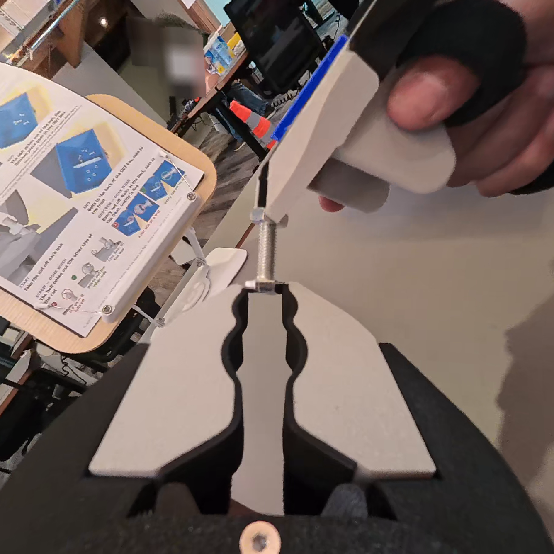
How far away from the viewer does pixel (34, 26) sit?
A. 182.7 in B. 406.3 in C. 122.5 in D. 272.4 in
A
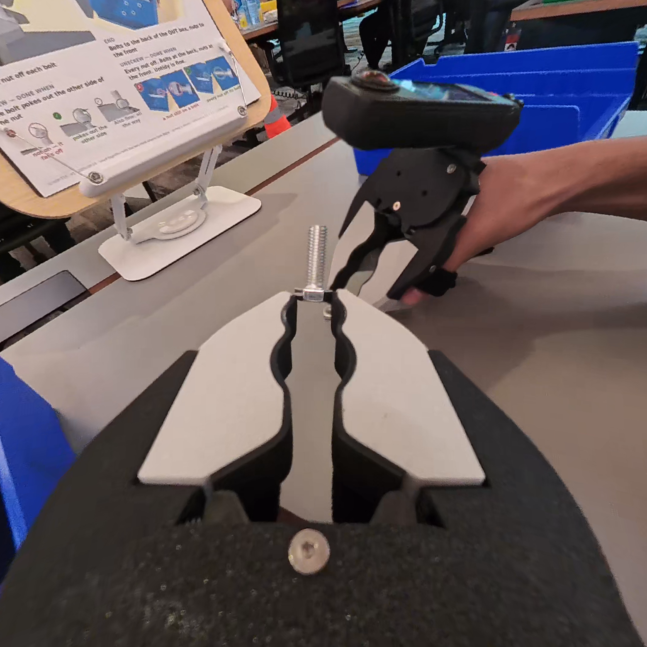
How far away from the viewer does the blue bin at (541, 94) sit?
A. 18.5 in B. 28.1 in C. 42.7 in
A
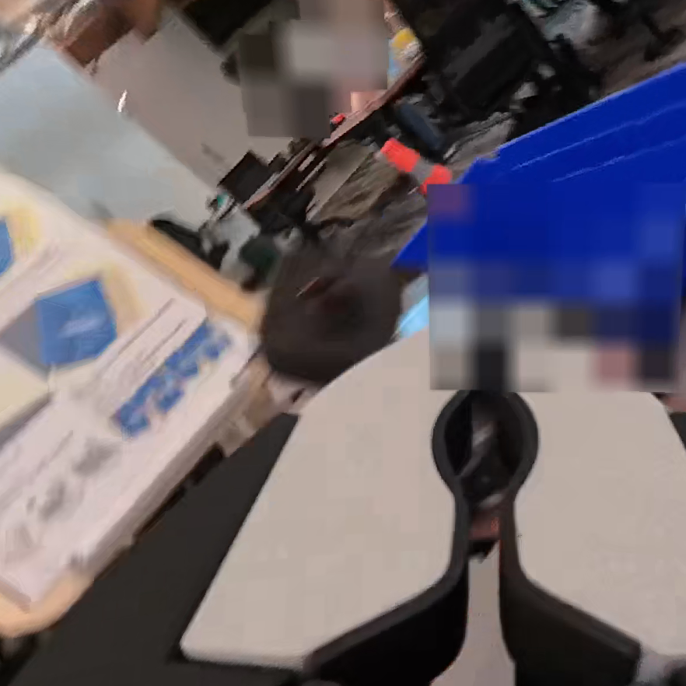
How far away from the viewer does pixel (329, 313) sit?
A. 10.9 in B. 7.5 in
B
